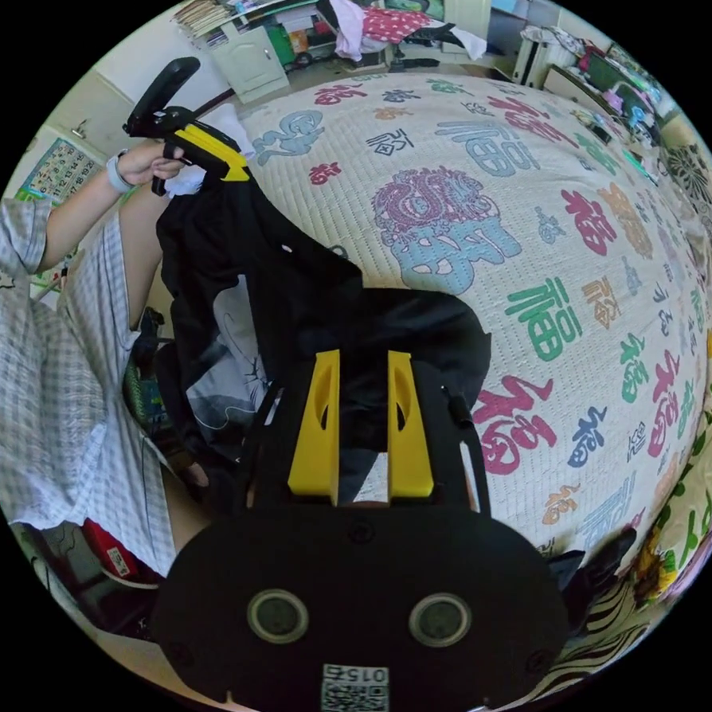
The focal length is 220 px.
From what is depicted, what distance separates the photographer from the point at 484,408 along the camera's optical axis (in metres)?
0.250

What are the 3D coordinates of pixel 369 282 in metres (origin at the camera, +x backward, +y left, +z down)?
(-0.283, -0.018, -0.096)

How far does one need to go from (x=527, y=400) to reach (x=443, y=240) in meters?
0.245

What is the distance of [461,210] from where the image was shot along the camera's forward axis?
0.880 ft

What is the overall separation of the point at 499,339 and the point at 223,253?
427mm

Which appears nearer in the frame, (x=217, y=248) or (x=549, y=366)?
(x=549, y=366)

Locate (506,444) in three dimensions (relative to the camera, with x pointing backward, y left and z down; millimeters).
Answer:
(-241, -197, 116)

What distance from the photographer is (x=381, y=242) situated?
0.930 feet

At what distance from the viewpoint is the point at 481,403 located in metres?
0.252

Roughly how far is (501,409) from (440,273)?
0.636 feet

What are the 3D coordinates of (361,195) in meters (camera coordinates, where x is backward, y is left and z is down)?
(-0.294, -0.006, -0.245)

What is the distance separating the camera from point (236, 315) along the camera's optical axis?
30.6 centimetres

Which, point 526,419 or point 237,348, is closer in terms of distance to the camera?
point 526,419

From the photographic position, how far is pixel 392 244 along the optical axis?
0.281 meters

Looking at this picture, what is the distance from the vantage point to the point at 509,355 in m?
0.250

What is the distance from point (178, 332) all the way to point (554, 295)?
55.2 cm

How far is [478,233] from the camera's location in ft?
0.867

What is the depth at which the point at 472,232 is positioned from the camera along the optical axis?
0.266m

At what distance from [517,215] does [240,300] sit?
1.477 feet

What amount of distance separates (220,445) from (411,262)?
358 millimetres
